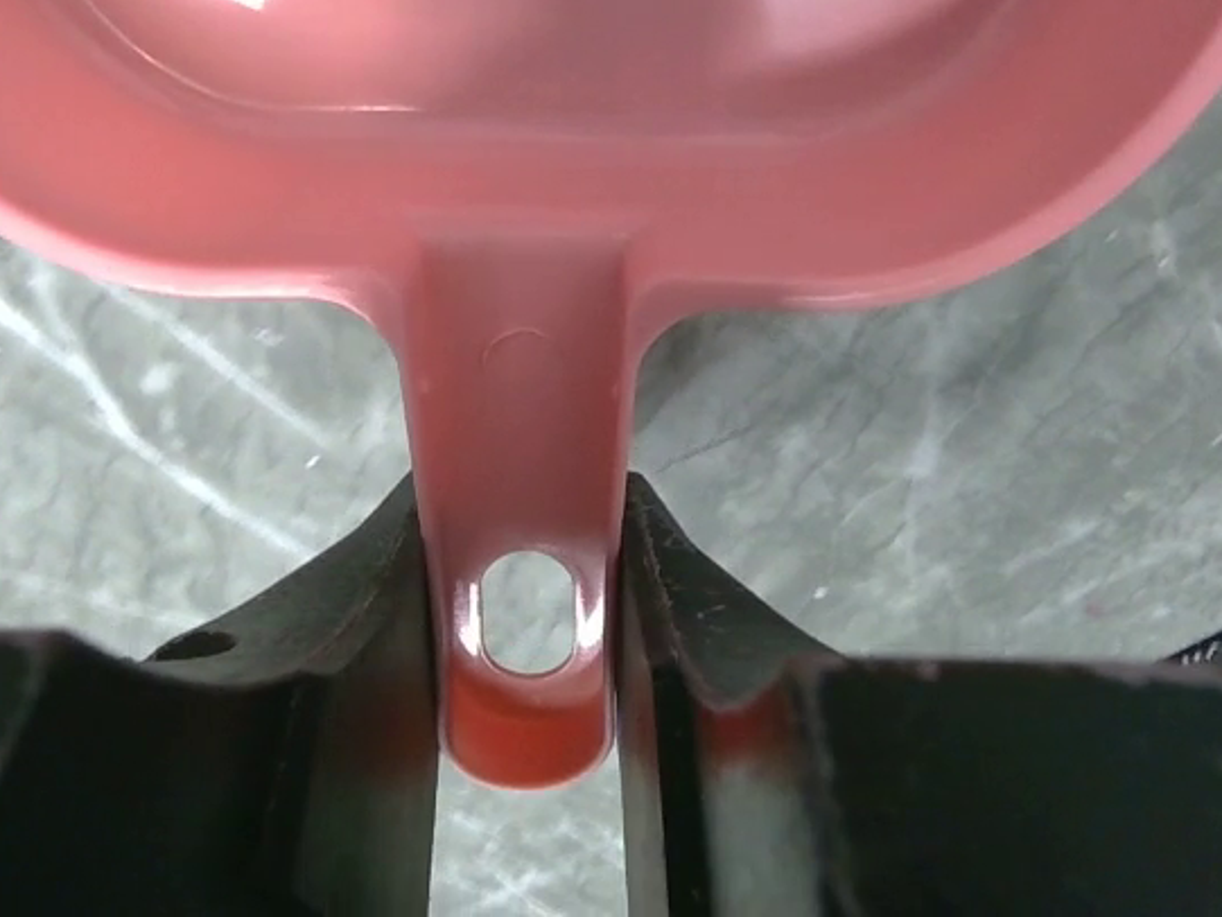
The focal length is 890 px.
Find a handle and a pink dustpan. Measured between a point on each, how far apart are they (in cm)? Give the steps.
Handle: pixel (518, 373), depth ~ 10.1 cm
Pink dustpan: pixel (522, 98), depth ~ 11.2 cm
Difference across the image ~ 3.5 cm
Depth difference = 11.2 - 10.1 = 1.1 cm
Total distance = sqrt(difference across the image**2 + depth difference**2) = sqrt(3.5**2 + 1.1**2) = 3.7 cm
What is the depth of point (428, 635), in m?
0.104
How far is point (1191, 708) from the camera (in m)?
0.033
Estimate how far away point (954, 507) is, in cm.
16.9
